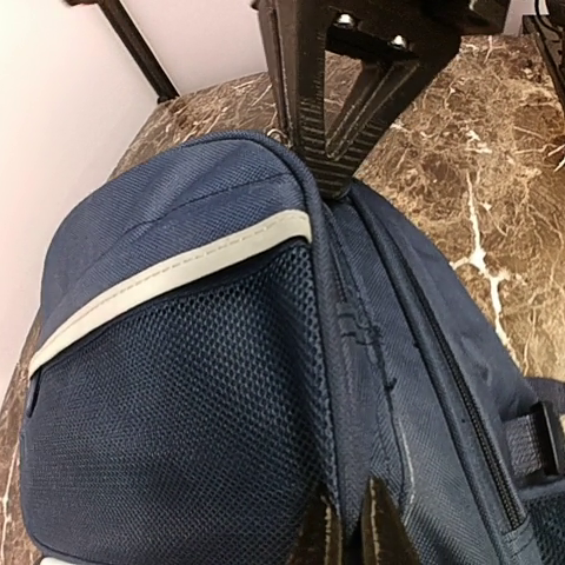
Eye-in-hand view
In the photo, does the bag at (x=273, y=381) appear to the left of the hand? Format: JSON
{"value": true}

